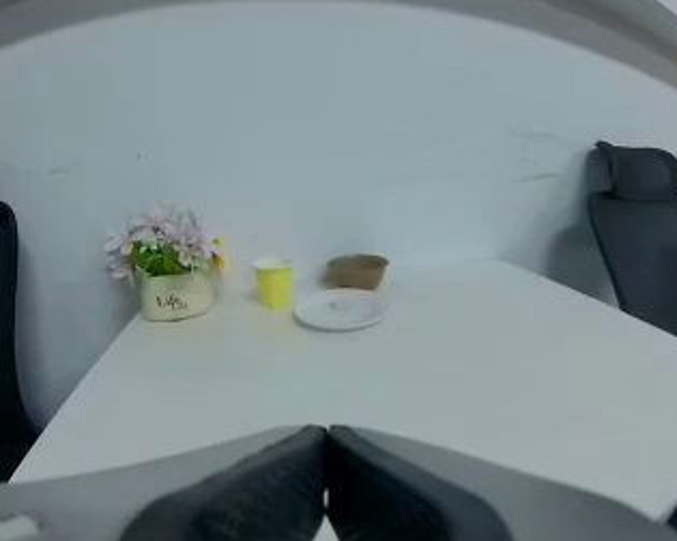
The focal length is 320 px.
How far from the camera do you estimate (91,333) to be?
0.596 metres

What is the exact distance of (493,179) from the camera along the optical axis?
0.706 metres

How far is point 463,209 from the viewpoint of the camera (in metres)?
0.710

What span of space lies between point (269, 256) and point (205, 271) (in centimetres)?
14.5

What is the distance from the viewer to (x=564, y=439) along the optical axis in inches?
9.40

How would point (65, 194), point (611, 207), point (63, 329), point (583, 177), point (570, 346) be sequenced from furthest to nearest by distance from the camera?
point (583, 177) > point (611, 207) > point (63, 329) > point (65, 194) > point (570, 346)

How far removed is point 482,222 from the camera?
2.397 ft

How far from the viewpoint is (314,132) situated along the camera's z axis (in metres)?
0.593

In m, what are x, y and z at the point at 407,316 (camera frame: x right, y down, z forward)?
(0.108, 0.072, 0.500)

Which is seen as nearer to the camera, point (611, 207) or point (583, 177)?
point (611, 207)

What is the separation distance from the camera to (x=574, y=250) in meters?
0.832

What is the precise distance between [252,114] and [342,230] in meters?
0.287

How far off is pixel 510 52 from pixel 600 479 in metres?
0.830

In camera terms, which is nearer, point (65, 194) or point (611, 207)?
point (65, 194)

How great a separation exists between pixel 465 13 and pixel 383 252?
0.571 meters

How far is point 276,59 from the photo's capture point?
1.765ft

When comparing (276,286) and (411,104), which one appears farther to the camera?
(411,104)

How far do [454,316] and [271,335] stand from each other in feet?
0.917

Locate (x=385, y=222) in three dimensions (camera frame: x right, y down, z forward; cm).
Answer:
(10.0, -10.2, 67.5)

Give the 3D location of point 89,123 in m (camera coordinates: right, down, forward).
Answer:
(-0.471, -0.279, 0.491)

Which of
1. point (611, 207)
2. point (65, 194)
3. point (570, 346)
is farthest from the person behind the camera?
point (611, 207)

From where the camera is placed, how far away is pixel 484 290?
580mm

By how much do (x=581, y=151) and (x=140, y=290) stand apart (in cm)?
109.7
